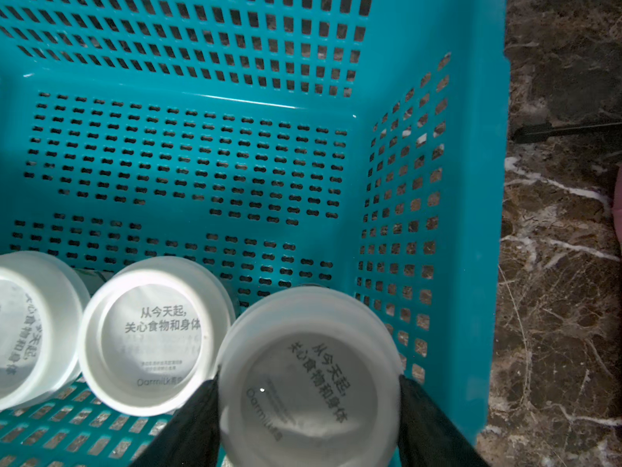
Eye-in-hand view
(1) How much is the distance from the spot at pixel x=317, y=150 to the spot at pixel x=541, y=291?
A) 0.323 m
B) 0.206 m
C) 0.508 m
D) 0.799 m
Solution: B) 0.206 m
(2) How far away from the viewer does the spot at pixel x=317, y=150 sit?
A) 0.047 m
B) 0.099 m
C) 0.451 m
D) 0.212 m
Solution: D) 0.212 m
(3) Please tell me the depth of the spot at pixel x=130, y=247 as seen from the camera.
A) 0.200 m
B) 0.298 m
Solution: A) 0.200 m
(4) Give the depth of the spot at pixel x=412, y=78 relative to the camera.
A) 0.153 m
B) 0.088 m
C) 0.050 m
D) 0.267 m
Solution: A) 0.153 m
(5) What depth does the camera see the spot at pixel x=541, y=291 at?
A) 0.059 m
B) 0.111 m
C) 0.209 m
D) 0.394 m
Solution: C) 0.209 m
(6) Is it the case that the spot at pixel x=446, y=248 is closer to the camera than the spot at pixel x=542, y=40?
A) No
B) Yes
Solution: B) Yes
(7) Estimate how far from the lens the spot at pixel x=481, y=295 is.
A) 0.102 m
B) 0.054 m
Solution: A) 0.102 m
